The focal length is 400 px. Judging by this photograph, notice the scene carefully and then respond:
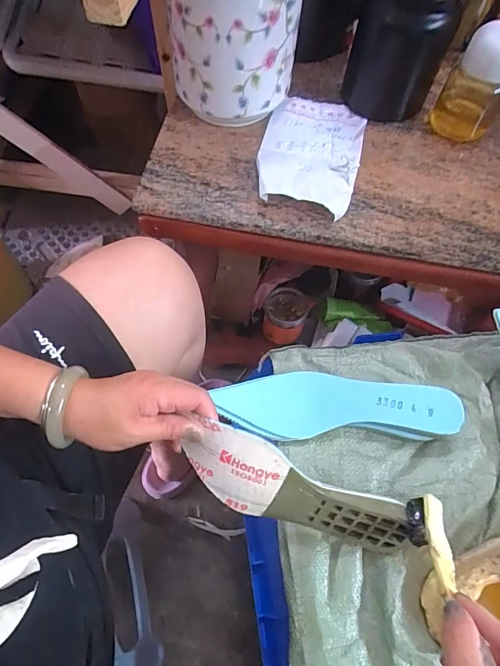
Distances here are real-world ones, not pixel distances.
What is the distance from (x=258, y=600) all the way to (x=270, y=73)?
0.647 m

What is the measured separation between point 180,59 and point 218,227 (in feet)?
0.675

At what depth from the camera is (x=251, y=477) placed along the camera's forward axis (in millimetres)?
335

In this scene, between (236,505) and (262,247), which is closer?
(236,505)

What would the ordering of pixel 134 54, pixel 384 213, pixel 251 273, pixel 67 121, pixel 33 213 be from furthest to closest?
pixel 67 121 → pixel 33 213 → pixel 134 54 → pixel 251 273 → pixel 384 213

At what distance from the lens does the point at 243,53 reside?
0.473m

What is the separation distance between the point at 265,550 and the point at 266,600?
57 mm

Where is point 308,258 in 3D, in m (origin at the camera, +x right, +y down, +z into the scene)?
(0.071, -0.091, 0.518)

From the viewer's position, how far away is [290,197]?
1.592ft

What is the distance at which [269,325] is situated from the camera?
0.794 meters

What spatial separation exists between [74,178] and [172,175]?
0.447 meters

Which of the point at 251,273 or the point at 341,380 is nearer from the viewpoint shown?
the point at 341,380

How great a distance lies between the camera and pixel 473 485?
16.35 inches

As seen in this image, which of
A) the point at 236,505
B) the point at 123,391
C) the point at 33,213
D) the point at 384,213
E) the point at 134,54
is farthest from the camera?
the point at 33,213

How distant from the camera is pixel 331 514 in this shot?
0.355 m

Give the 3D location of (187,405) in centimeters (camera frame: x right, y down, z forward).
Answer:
(-5.2, 6.2, 32.9)

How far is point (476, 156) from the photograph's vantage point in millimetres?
554

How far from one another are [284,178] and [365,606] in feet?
1.528

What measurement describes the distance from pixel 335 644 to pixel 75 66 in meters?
1.122

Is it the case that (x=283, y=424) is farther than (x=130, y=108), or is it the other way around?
(x=130, y=108)

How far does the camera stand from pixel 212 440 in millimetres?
334

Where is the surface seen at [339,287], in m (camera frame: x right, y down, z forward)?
(0.181, -0.090, 0.849)

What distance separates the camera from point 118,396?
1.024 feet
